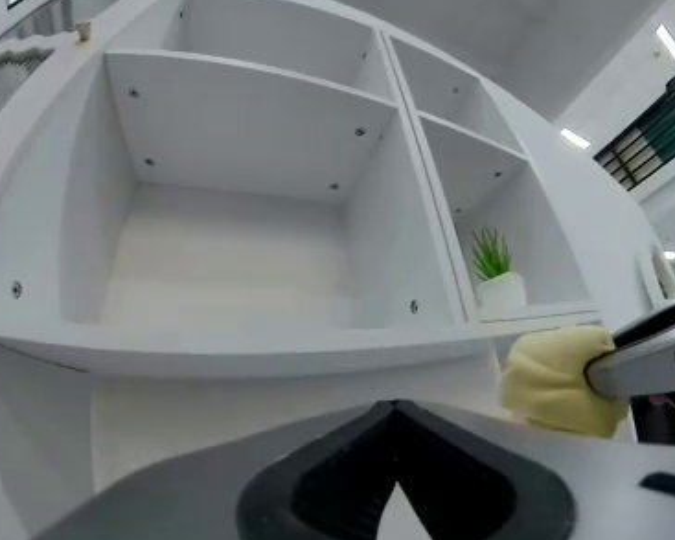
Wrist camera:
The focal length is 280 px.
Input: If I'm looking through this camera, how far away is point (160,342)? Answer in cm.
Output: 15.9
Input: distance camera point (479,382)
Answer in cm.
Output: 47.9
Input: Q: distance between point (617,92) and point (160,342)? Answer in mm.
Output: 5302
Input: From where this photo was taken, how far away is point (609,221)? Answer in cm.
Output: 98.4
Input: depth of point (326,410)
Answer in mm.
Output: 401
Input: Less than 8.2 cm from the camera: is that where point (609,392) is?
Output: No.
